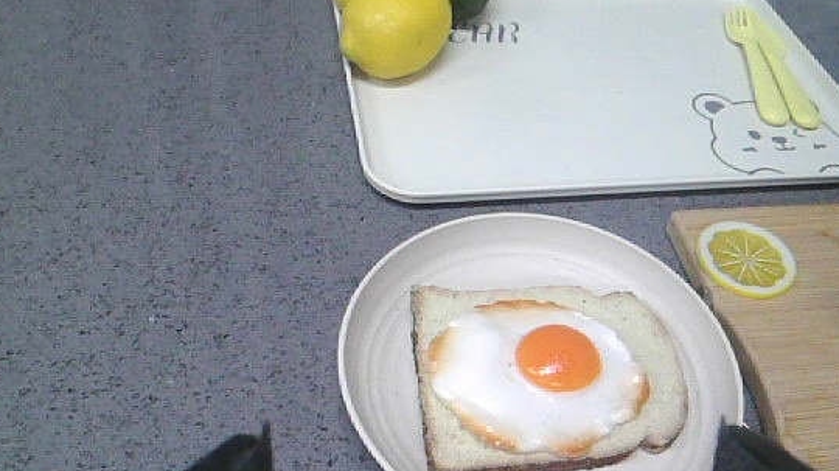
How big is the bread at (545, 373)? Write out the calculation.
Actual size ≈ 13.5 cm
Edge pixels: (418, 387), (680, 360)
Size in the image = √((680 - 418)² + (387 - 360)²) = 263 px
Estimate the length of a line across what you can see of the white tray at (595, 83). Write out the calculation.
Actual size ≈ 37.6 cm
Edge pixels: (349, 93), (824, 70)
Size in the image = √((824 - 349)² + (93 - 70)²) = 476 px
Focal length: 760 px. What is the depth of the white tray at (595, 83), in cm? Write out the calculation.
Depth = focal length · actual size / size in the image = 760 · 37.6 / 476 = 60.0 cm
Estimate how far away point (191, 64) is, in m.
0.526
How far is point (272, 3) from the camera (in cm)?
58.8
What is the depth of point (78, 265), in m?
0.401
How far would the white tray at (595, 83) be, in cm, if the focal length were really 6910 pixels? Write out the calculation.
Depth = focal length · actual size / size in the image = 6910 · 37.6 / 476 = 545.8 cm
